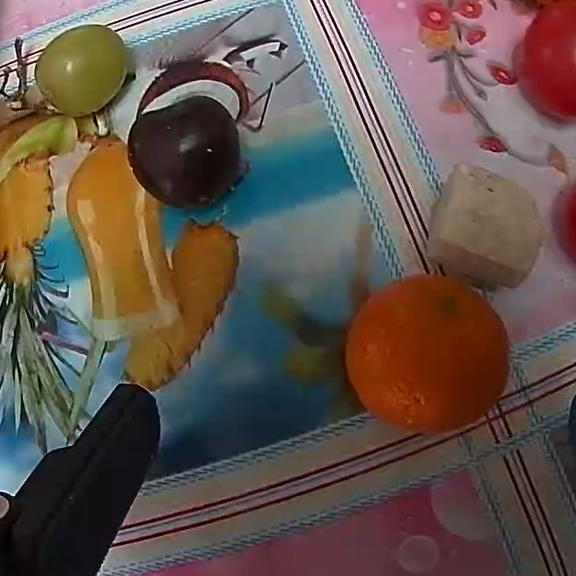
> Is the horizontal gap from the green fruit @ (82, 68) to the left edge bigger than half the image width?
no
> To group a napkin with the orange @ (424, 345), which side of the photo, left or right, should it be placed on?
right
> Would the orange @ (424, 345) be on the left or right hand side of a person facing the camera head-on?
left
> Scanning the photo bottom row first and moving up, which gets encountered earlier, the green fruit @ (82, 68) or the orange @ (424, 345)?
the orange
